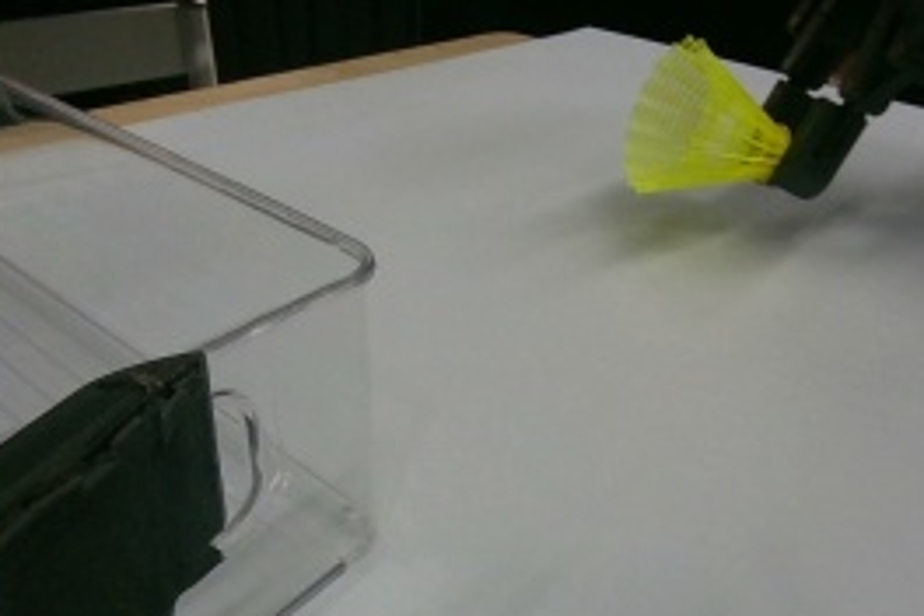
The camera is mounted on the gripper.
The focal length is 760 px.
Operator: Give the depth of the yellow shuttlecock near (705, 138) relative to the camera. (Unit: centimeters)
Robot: 31.6 cm
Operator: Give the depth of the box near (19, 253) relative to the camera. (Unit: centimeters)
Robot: 27.5 cm
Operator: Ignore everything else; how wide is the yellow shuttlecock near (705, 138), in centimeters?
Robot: 5.8 cm
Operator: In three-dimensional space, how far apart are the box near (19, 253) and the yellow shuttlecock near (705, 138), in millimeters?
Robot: 268 mm
